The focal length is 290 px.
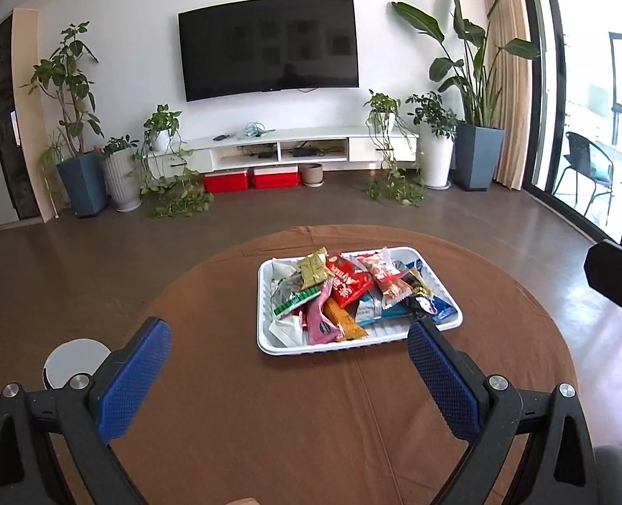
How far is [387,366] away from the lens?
32.4 centimetres

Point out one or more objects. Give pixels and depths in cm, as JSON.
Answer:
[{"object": "brown cloth", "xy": [298, 415], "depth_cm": 27.4}, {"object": "orange bar", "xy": [347, 324], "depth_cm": 35.3}, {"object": "red packet", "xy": [347, 282], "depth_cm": 38.4}, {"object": "white ribbed tray", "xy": [396, 337], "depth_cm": 33.4}]

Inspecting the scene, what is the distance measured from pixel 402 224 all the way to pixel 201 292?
1348 millimetres

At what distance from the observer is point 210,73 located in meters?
1.67

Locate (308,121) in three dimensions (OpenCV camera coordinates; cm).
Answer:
(-1.0, -97.3, 199.7)

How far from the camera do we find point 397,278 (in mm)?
377

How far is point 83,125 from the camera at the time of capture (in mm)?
1528

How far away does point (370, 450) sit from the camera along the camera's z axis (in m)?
0.23

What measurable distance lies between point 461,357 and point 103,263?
67.27 inches

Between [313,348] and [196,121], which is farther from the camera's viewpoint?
[196,121]

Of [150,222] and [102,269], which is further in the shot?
[150,222]

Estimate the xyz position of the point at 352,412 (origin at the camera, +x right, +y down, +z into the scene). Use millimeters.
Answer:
(47, 172, 274)

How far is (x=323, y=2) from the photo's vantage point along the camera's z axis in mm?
1465

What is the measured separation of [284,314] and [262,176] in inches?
70.39

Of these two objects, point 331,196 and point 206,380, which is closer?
point 206,380

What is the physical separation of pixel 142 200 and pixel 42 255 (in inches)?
36.17

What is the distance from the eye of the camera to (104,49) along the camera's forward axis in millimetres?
1377

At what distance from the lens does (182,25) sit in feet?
4.67
